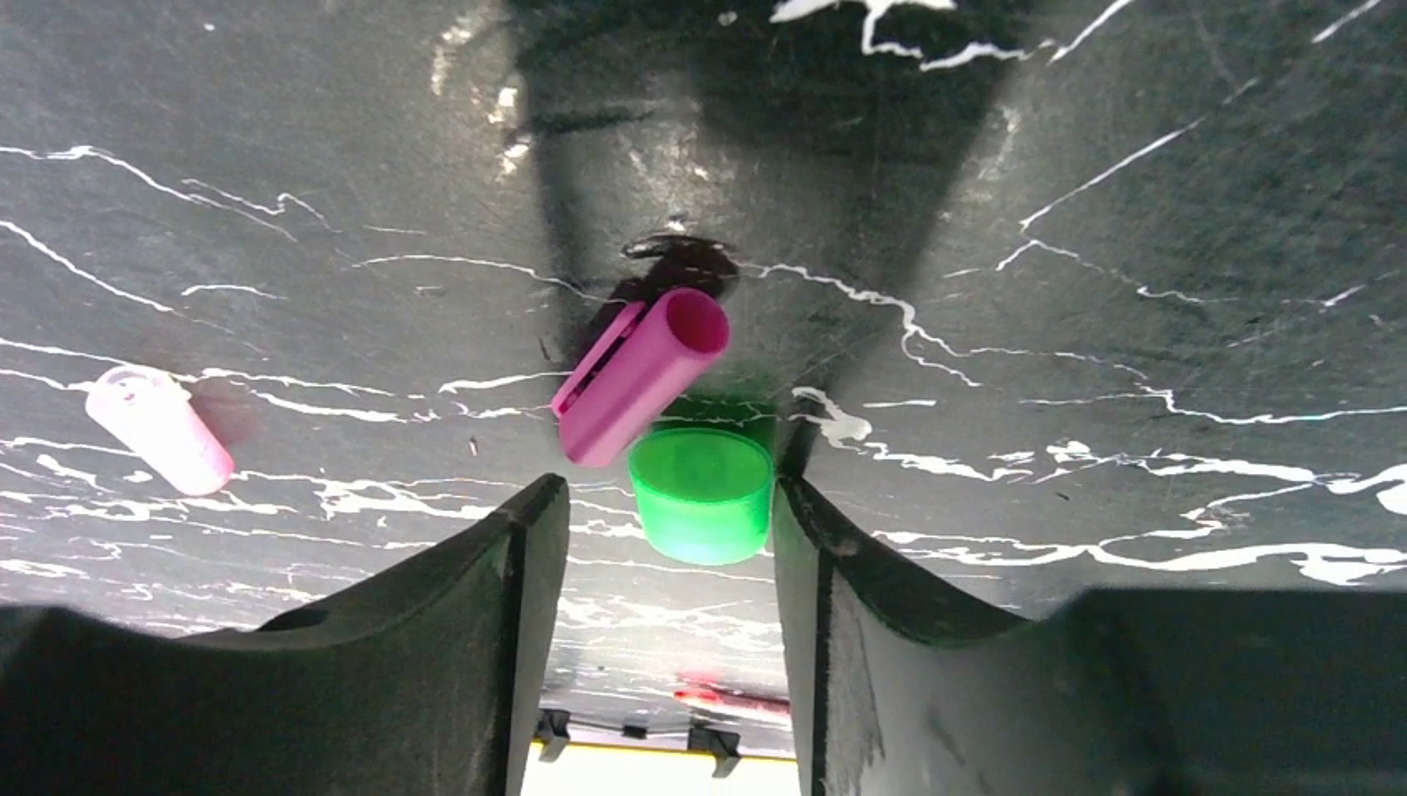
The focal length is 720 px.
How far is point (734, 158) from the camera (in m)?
0.077
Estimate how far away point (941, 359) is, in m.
0.105
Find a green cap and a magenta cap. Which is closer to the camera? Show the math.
Green cap: pixel (701, 491), depth ≈ 12.7 cm
Magenta cap: pixel (639, 375), depth ≈ 9.9 cm
Depths: 9.9 < 12.7
Answer: magenta cap
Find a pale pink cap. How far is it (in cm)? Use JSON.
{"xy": [160, 428], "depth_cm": 13.8}
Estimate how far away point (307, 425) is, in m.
0.149
